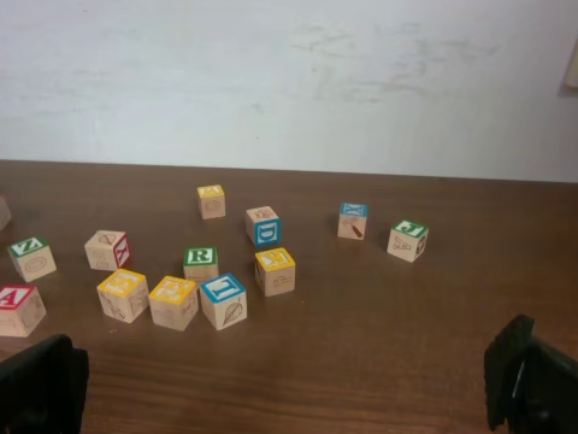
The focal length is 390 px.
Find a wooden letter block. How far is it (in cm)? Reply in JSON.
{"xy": [172, 294], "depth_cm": 32.9}
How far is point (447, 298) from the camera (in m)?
0.375
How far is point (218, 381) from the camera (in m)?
0.289
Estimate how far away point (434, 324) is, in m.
0.344
